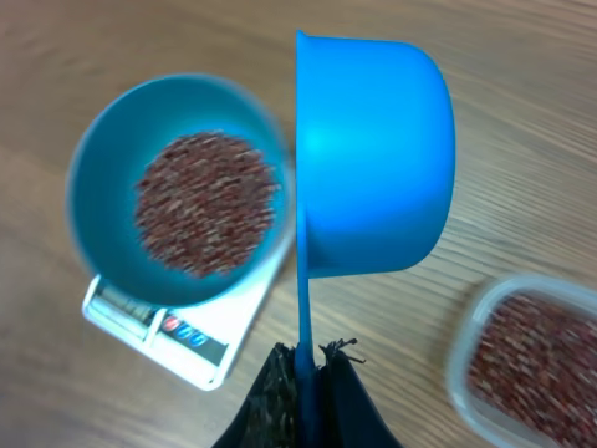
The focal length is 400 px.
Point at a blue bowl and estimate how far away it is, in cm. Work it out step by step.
Location: (180, 105)
Endpoints: (102, 112), (255, 265)
Size in the image = sqrt((255 - 102)^2 + (265 - 112)^2) = 216 px
Physical size ≈ 16.3 cm
Distance from the camera = focal length * physical size / size in the image = 400 * 16.3 / 216 = 30.2 cm
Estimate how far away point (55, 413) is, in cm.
38.6
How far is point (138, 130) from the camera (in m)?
0.33
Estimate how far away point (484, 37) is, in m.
0.37
